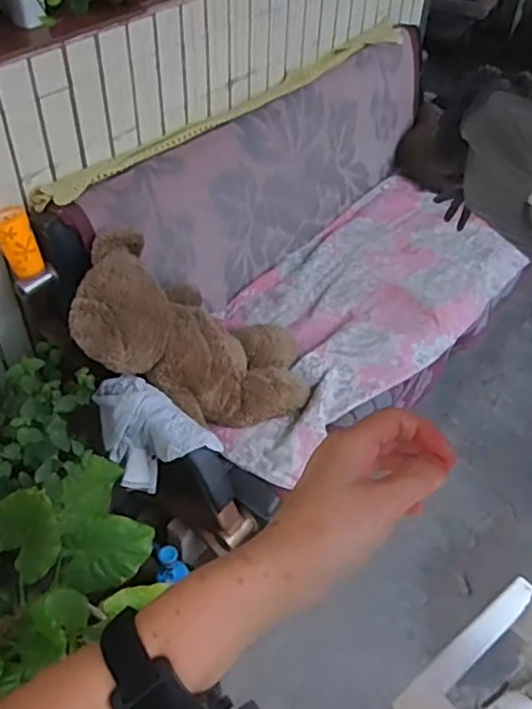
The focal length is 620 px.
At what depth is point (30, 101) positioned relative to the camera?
121.9 cm

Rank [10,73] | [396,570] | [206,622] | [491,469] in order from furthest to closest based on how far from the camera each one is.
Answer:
[491,469] > [396,570] > [10,73] > [206,622]

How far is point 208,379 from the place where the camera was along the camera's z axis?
1374 millimetres

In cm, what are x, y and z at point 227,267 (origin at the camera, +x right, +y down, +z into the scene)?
(-10.6, -23.7, 169.1)

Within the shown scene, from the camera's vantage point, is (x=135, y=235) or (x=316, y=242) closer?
(x=135, y=235)

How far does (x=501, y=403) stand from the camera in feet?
6.731

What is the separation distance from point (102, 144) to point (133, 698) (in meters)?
1.304

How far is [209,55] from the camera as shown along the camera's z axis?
151.6 centimetres

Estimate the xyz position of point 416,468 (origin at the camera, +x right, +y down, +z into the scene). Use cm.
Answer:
(8.6, 6.5, 36.5)

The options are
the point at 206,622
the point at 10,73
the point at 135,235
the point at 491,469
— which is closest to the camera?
the point at 206,622

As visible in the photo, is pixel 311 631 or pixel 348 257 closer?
pixel 311 631

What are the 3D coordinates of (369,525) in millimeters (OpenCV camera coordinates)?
(56, 94, 348)

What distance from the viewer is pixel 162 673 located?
0.325 meters

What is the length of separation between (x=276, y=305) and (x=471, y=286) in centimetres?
57.2

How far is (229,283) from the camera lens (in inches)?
67.40

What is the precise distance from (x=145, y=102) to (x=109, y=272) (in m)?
0.455

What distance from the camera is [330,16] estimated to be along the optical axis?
179.8 centimetres

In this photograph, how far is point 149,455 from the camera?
1.407m

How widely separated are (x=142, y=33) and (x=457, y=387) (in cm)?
140.1

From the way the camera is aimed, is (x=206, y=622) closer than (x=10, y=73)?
Yes

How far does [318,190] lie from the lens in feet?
6.168

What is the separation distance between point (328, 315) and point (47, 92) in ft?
2.947

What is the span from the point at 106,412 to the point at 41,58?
724 millimetres
